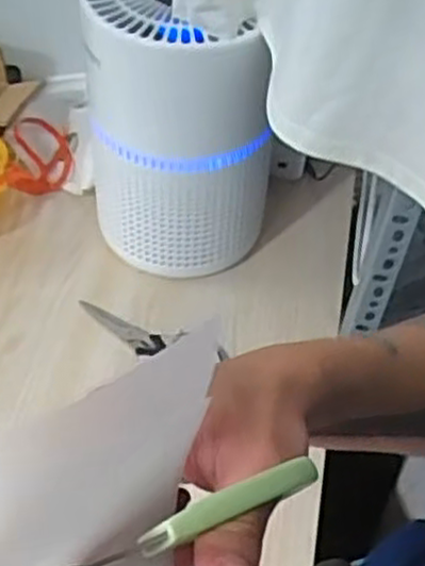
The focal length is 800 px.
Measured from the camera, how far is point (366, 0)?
0.540m

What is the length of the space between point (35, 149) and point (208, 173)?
318 mm

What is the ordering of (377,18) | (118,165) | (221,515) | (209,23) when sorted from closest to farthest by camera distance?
1. (221,515)
2. (377,18)
3. (209,23)
4. (118,165)

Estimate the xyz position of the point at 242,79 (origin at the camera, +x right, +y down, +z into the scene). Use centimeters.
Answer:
(2.7, -18.5, 75.0)

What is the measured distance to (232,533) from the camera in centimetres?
24.6

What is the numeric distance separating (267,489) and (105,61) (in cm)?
54.6

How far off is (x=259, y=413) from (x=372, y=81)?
0.366m

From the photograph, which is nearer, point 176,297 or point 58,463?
point 58,463

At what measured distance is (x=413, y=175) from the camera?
24.17 inches

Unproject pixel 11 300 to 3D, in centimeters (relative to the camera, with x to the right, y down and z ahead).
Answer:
(-22.8, 2.0, 90.2)

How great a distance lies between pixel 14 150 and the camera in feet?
3.301

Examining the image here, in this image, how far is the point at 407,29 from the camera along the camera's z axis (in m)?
0.545

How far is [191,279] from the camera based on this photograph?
0.924m

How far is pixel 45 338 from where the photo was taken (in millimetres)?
874

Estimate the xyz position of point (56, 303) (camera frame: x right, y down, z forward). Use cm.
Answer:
(-17.6, 2.4, 90.2)

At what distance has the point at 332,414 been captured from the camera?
35.9 cm

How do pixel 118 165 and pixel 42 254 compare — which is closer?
pixel 118 165

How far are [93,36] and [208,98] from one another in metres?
0.116

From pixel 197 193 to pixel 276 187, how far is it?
24.2 cm

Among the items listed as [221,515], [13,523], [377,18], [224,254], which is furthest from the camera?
[224,254]

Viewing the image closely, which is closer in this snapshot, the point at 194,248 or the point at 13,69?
the point at 194,248

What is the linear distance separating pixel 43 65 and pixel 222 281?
48.9 cm

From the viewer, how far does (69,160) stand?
1022 mm
